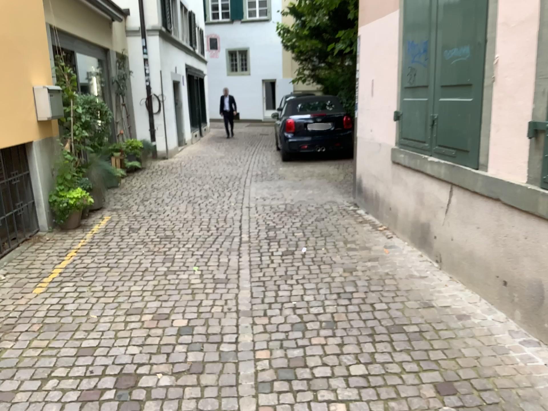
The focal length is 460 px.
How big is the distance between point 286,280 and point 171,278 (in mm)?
938

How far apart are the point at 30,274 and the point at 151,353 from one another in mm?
1755

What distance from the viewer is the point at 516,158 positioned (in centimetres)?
275

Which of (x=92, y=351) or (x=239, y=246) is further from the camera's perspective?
(x=239, y=246)

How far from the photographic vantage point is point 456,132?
134 inches

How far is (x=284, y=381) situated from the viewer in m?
2.38

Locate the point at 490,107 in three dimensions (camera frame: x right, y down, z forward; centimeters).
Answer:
(142, -64, 296)

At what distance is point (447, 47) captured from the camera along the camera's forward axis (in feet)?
11.3

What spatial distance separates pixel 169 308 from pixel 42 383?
98 centimetres

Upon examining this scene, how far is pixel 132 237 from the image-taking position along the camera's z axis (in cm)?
484

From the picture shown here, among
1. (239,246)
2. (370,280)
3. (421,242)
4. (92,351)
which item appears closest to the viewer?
(92,351)

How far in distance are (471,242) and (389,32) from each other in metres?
2.32

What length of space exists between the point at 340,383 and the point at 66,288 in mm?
2268

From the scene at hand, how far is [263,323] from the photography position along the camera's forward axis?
117 inches

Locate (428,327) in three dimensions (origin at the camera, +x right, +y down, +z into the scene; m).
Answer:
(0.98, 0.75, 2.83)

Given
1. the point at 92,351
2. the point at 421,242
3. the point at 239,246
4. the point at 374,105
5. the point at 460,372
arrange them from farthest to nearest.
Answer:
the point at 374,105 > the point at 239,246 > the point at 421,242 > the point at 92,351 > the point at 460,372

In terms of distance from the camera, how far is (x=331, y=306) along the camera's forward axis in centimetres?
319

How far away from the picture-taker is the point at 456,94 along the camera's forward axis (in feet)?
11.0

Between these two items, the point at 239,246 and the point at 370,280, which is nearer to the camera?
the point at 370,280

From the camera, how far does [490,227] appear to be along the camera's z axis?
9.94 feet

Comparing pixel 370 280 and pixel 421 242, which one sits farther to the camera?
pixel 421 242

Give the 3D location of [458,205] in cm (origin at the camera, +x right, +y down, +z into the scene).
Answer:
(140, 0, 342)

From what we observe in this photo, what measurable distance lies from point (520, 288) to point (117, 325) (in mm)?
2493
